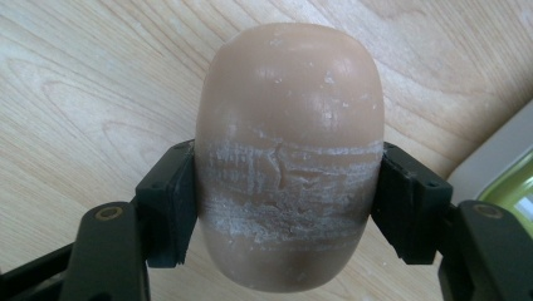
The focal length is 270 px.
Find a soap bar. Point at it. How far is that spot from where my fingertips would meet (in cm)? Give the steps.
Where the fingertips would meet: at (287, 166), depth ≈ 11.2 cm
Soap bar: at (289, 142), depth ≈ 6.6 cm
Forward = object depth - fingertip depth = 6.6 - 11.2 = -4.6 cm
Right of the fingertips ≈ -0.3 cm
Down from the fingertips ≈ -0.8 cm
Total distance = sqrt(forward^2 + right^2 + down^2) = sqrt((-4.6)^2 + (-0.3)^2 + (-0.8)^2) = 4.7 cm
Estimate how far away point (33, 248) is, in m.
0.154
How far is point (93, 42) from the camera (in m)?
0.117
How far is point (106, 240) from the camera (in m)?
0.057
